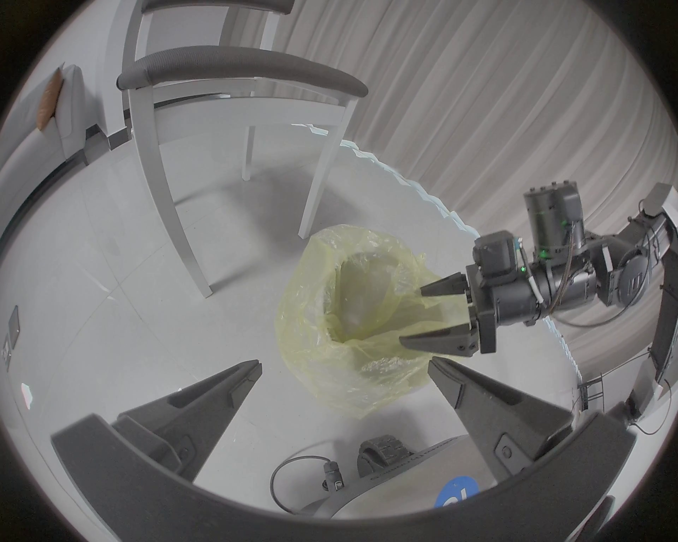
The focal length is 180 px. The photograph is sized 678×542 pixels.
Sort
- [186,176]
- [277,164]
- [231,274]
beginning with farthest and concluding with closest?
1. [277,164]
2. [186,176]
3. [231,274]

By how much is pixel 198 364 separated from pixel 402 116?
5.006 ft

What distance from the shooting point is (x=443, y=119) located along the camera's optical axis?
0.806m

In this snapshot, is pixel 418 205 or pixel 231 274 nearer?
pixel 231 274

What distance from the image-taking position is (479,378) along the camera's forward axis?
5.4cm

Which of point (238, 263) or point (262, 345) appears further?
point (238, 263)

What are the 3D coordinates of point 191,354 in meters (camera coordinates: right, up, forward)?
(-0.321, -0.177, 0.306)

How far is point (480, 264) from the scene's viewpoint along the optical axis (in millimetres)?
150

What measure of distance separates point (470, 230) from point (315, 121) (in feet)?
4.605

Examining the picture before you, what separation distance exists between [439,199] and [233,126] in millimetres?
1377

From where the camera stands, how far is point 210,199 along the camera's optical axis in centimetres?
53.2

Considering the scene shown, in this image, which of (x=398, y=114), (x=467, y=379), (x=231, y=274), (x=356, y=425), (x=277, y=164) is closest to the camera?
(x=467, y=379)

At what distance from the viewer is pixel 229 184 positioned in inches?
23.51

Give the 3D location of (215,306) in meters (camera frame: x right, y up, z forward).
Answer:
(-0.298, -0.081, 0.380)

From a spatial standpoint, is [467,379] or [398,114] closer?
[467,379]

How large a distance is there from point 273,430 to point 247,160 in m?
0.814

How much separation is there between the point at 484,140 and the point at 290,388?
1526 millimetres

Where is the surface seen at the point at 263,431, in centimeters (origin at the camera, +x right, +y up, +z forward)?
(-15.5, -32.2, 27.8)

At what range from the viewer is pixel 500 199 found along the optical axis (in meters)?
0.941

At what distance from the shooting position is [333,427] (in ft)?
1.082

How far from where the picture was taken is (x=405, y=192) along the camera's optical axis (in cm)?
109.8

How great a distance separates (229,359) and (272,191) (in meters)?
0.599

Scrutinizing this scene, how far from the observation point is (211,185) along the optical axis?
0.564 meters
